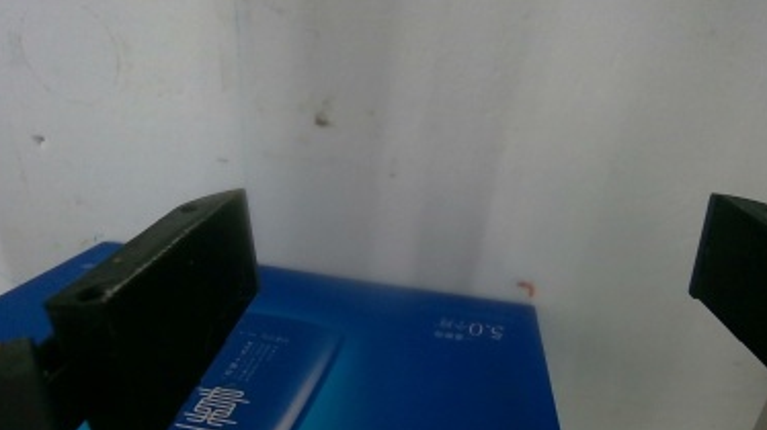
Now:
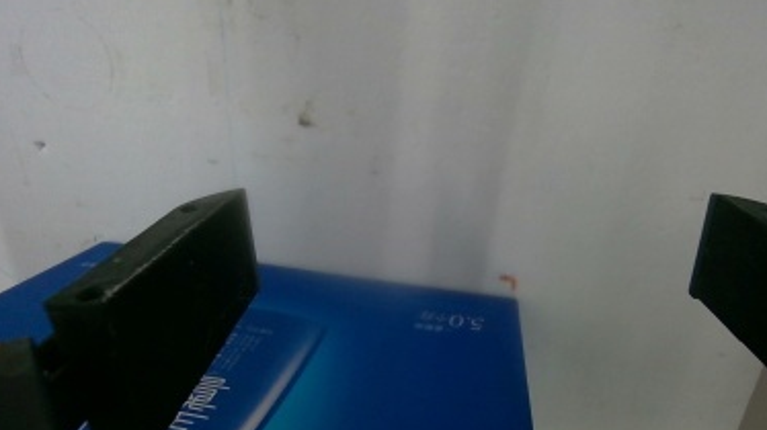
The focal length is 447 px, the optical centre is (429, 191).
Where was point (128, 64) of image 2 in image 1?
[135, 57]
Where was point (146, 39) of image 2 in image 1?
[156, 32]
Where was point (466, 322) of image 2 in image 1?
[486, 330]
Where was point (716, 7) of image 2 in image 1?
[751, 14]
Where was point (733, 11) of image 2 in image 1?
out of view
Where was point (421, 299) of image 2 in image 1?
[437, 306]
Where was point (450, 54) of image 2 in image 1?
[476, 55]
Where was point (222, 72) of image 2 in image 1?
[236, 68]
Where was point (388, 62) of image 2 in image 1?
[411, 62]
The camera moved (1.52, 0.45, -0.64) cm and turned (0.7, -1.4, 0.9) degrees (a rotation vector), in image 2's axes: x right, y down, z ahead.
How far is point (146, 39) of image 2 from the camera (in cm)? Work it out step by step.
Match in image 1: (156, 32)
Lens distortion: small
With the camera's turn undone = (156, 32) rotated by (-0.7, 1.4, -0.9) degrees = (170, 45)
Disparity in x = 170 − 146 = 24 px
Pixels from centre = 170 − 429 = -259 px
Depth = (focal length × move right − pixels from centre × move ahead) / disparity = (447 × 1.52 − (-259) × (-0.64)) / 24 = (679.44 − 165.76) / 24 = 513.68 / 24 = 21.4 cm
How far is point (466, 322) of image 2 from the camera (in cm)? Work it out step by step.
Match in image 1: (486, 330)
Lens distortion: small
With the camera's turn undone = (486, 330) rotated by (-0.7, 1.4, -0.9) degrees = (500, 336)
Disparity in x = 500 − 466 = 34 px
Pixels from centre = 500 − 429 = 71 px
Depth = (focal length × move right − pixels from centre × move ahead) / disparity = (447 × 1.52 − 71 × (-0.64)) / 34 = (679.44 − (-45.44)) / 34 = 724.88 / 34 = 21.3 cm
